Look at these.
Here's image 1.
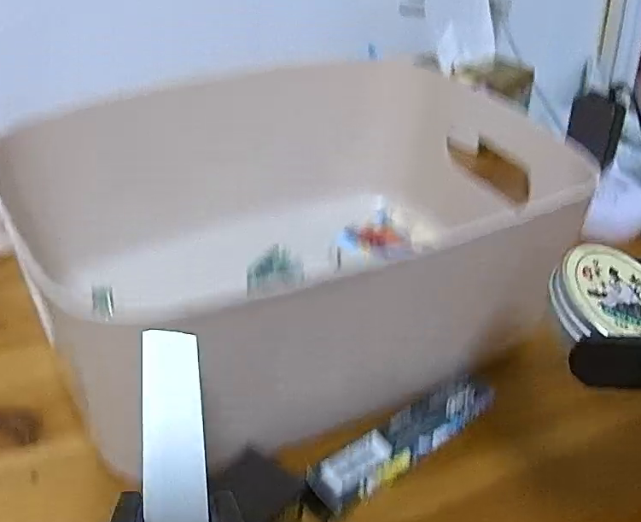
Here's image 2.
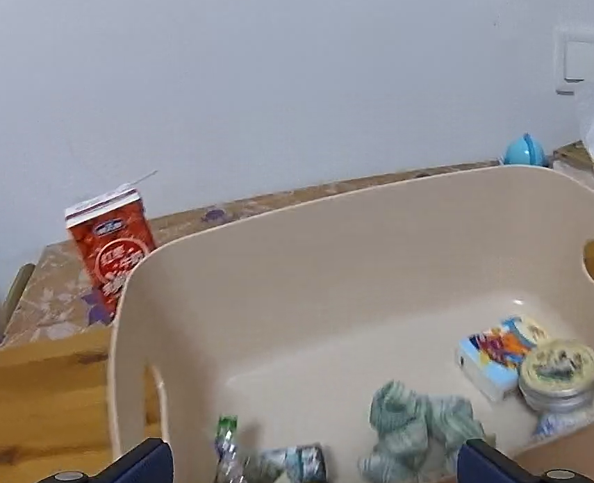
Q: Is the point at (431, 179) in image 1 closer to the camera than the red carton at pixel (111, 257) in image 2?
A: Nope.
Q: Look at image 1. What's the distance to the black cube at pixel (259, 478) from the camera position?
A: Approx. 251 millimeters.
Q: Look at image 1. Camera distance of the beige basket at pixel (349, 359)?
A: Approx. 263 millimeters.
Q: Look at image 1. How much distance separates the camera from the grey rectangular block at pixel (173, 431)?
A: Approx. 129 millimeters.
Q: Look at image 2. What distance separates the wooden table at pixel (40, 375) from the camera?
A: Approx. 405 millimeters.
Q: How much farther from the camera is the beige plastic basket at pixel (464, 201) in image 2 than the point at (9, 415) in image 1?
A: 47 millimeters.
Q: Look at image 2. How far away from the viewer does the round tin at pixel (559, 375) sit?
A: Approx. 269 millimeters.
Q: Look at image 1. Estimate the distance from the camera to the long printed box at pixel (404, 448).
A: Approx. 282 millimeters.
